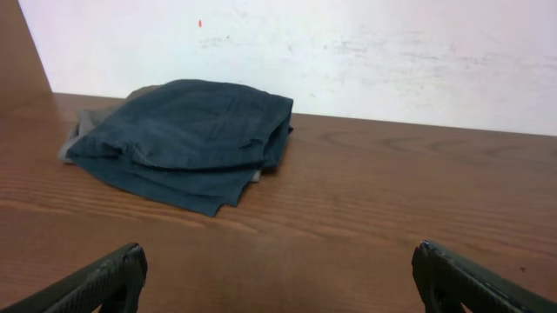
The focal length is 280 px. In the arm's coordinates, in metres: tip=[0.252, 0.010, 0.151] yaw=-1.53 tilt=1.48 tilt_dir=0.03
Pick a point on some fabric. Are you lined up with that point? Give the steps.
Fabric: at (178, 149)
Going straight down, the gripper lands: below the picture
Error right in the picture ≈ -0.125 m
Error up in the picture ≈ 0.267 m
Picture right, in the arm's axes = (cos(yaw), sin(yaw)) = (cos(-1.53), sin(-1.53)) = (0.041, -0.999)
Picture up, in the arm's axes = (-sin(yaw), cos(yaw)) = (0.999, 0.041)
Move = error right × picture right + error up × picture up = -0.125 × (0.041, -0.999) + 0.267 × (0.999, 0.041) = (0.262, 0.136) m
Target = tip + move = (0.252, 0.010) + (0.262, 0.136) = (0.514, 0.146) m
Distance to move = √(0.262² + 0.136²) = 0.295 m
Lined up (within 0.02 m)? 0.295 ≥ 0.02, so no
